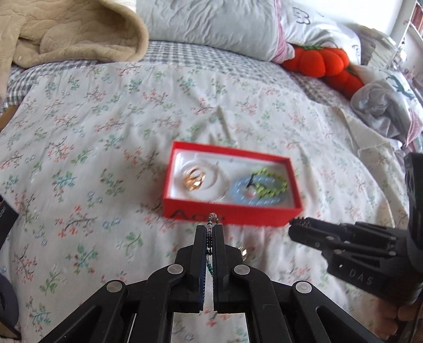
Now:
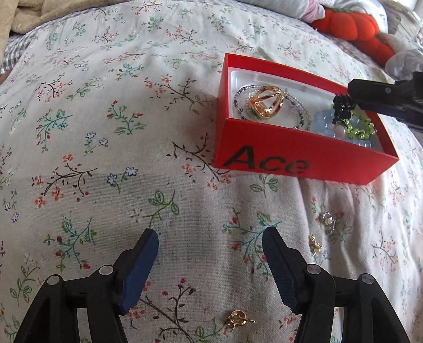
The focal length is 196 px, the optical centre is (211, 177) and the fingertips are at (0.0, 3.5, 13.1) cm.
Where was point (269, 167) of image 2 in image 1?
[198, 219]
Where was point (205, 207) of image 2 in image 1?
[157, 242]
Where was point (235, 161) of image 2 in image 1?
[176, 215]
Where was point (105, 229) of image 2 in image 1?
[102, 252]
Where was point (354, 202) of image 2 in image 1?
[265, 240]
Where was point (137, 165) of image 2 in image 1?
[120, 216]
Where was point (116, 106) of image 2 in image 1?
[106, 173]
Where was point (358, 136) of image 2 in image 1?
[269, 194]
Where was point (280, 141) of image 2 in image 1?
[198, 207]
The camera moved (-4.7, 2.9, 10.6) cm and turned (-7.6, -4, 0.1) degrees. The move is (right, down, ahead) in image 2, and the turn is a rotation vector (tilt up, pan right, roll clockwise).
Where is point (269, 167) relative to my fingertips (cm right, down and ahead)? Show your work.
Match in image 1: (198, 219)
Lens distortion: small
Without the rotation = (198, 219) rotated by (7.6, 4, -0.1) degrees = (212, 192)
Disparity in x = 212 - 269 = -57 px
Pixels from centre = 212 - 211 = 1 px
Depth = (focal length * move right - pixels from centre * move ahead) / disparity = (196 * (-4.7) - 1 * 10.6) / (-57) = (-921.2 - 10.6) / (-57) = -931.8 / (-57) = 16.3 cm
Right of the camera ~ 5.0 cm
Down from the camera ~ -0.9 cm
From the fingertips = (right, down, depth) - fingertips = (5.0, -0.9, 16.3) - (0.0, 3.5, 13.1) = (5.0, -4.4, 3.2) cm
Between the fingers? no
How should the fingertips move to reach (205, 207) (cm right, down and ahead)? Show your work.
Match in image 1: (157, 242)
Lens distortion: too large to triangulate
Depth ~ 13.8 cm
Right of the camera = (x - centre x) * depth / focal length = (205 - 211) * 13.8 / 196 = -0.4 cm
Down from the camera = (y - centre y) * depth / focal length = (207 - 177) * 13.8 / 196 = 2.1 cm
From the fingertips = (right, down, depth) - fingertips = (-0.4, 2.1, 13.8) - (0.0, 3.5, 13.1) = (-0.4, -1.4, 0.7) cm
Between the fingers? maybe
